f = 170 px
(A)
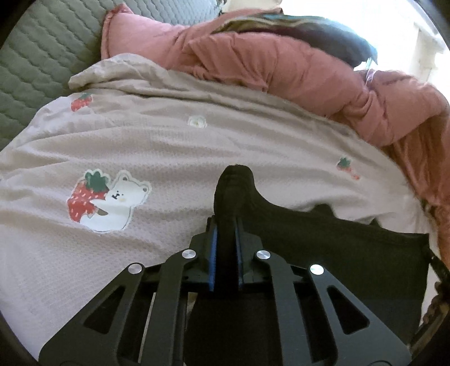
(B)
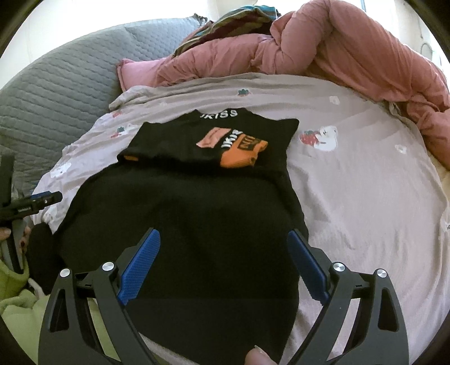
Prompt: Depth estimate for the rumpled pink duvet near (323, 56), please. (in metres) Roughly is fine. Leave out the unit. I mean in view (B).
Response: 0.41

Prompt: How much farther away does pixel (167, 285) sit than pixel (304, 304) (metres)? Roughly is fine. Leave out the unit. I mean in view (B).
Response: 0.03

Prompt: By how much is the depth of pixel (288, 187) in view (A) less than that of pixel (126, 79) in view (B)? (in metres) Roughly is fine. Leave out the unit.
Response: 0.49

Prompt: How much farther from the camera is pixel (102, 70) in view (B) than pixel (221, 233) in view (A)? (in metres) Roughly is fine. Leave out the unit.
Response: 0.51

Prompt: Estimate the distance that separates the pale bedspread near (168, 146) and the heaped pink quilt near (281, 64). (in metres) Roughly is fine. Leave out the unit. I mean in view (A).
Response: 0.29

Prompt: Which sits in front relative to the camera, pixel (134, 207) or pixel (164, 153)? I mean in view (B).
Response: pixel (134, 207)

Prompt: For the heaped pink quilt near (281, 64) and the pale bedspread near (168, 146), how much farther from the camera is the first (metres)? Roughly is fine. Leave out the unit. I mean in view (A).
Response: 0.07

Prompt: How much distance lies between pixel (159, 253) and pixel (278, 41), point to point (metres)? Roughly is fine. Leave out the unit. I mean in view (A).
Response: 0.44

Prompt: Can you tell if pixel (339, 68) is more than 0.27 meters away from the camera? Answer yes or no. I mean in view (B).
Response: yes

